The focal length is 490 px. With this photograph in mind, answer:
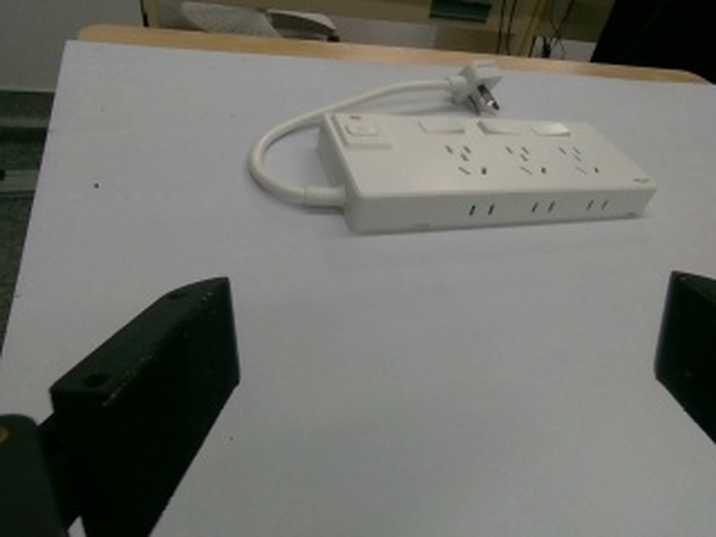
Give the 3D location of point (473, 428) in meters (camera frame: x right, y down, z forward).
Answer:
(0.046, 0.064, 0.189)

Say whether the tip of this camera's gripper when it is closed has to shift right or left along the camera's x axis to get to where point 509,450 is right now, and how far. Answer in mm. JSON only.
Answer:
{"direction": "right", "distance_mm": 40}

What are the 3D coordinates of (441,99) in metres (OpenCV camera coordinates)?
(0.071, -0.143, 0.406)

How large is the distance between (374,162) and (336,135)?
1.27 inches

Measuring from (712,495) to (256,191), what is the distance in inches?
10.15

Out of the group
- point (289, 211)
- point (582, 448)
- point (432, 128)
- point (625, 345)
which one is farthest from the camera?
point (432, 128)

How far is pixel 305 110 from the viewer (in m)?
0.355

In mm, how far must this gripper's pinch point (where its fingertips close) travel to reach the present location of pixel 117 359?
67

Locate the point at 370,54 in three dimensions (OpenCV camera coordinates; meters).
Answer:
(0.014, -0.225, 0.511)

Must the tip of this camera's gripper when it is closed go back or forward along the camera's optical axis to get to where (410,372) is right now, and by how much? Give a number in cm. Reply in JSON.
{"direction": "forward", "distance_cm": 9.3}

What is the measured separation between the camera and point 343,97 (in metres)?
0.380

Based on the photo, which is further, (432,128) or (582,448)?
(432,128)

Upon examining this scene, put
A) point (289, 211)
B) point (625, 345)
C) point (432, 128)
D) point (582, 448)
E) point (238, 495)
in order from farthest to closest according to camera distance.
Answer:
point (432, 128) > point (289, 211) > point (625, 345) > point (582, 448) > point (238, 495)

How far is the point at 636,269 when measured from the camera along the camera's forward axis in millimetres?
281

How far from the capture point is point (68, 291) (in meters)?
0.210

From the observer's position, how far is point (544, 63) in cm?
59.2

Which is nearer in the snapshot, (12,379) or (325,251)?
(12,379)

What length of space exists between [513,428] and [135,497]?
0.517 ft

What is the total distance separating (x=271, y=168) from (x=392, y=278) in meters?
0.107

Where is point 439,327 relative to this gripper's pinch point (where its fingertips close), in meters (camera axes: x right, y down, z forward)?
(0.020, 0.020, 0.113)

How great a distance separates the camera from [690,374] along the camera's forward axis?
85mm

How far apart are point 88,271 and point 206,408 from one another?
162 mm

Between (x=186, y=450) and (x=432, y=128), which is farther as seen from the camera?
(x=432, y=128)

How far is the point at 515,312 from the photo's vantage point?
0.239 m

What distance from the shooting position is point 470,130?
32.0cm

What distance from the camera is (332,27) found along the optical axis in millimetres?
2052

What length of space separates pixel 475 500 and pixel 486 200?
6.47 inches
